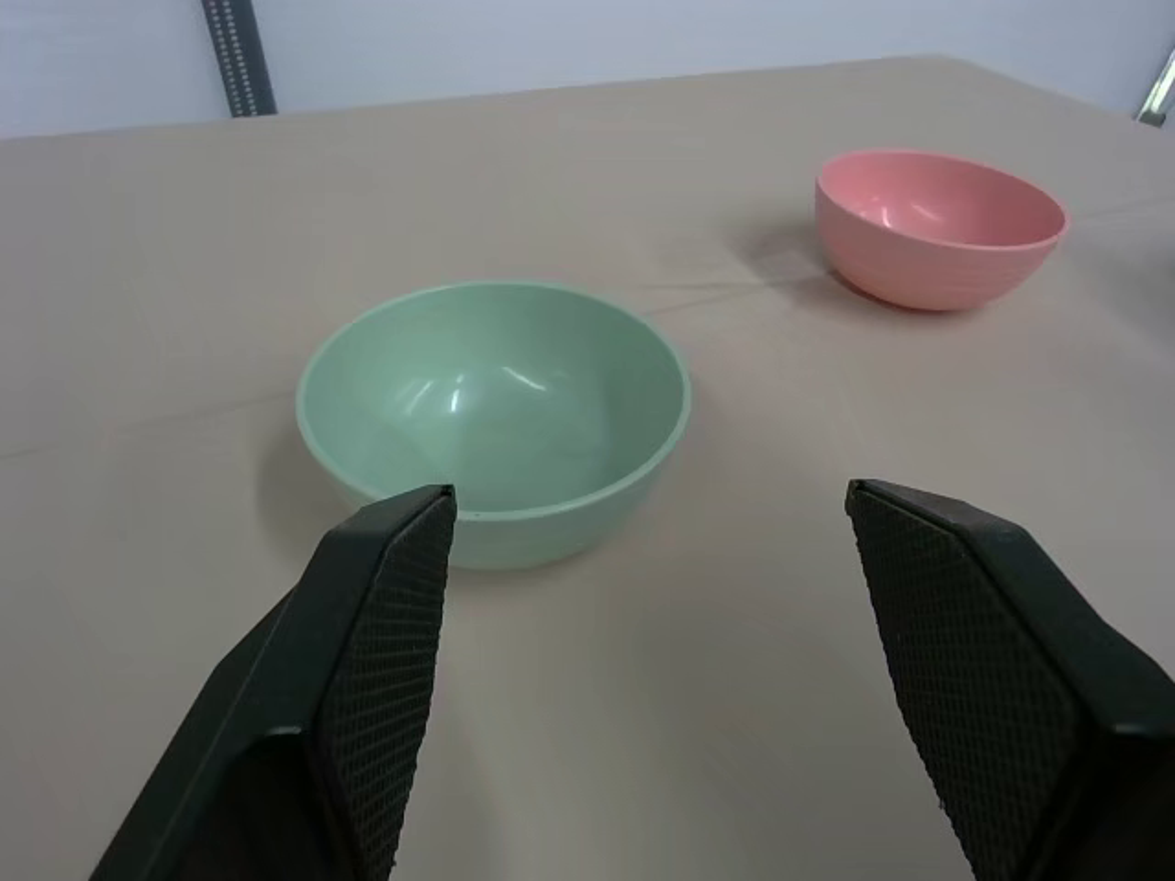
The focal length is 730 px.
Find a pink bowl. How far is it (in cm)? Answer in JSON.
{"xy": [931, 248], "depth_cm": 34.4}
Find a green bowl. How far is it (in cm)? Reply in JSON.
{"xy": [537, 399], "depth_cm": 30.1}
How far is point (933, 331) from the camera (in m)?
0.38
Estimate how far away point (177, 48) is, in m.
0.71
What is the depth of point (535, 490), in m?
0.27
